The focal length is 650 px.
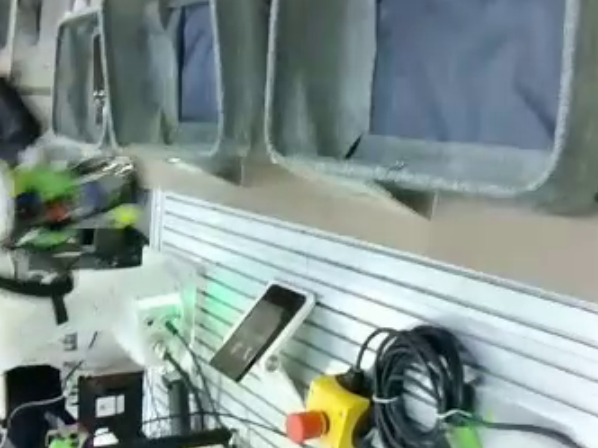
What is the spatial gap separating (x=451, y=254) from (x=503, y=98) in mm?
129

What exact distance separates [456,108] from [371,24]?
0.125 m

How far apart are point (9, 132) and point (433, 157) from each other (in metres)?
0.312

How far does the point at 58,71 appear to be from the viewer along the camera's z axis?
3.652 feet

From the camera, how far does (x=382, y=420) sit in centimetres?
71.2

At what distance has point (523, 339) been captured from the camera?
23.32 inches

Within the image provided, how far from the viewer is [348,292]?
0.803 meters

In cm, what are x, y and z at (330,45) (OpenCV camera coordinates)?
(3.0, -16.3, 57.5)

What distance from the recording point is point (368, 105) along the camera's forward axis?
1.851ft

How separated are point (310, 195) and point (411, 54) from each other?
186 mm

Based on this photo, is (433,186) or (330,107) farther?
(330,107)

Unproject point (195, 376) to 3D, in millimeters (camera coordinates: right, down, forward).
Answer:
(-183, 272, 1116)

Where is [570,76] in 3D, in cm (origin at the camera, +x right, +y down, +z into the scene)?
(14.6, -8.0, 32.1)

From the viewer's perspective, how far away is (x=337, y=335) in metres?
0.819

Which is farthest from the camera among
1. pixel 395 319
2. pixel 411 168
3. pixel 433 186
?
pixel 395 319

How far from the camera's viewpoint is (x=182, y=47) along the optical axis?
2.758 feet

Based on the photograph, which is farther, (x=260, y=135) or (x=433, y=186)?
(x=260, y=135)

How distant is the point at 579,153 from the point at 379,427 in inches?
18.39

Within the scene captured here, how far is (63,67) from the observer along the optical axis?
43.67 inches

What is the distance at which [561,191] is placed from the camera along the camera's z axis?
35.3 cm

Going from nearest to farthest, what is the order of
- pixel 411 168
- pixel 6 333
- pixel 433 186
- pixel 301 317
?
pixel 433 186
pixel 411 168
pixel 301 317
pixel 6 333

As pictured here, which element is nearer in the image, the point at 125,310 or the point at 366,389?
the point at 366,389

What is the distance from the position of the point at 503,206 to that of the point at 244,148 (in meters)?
0.290
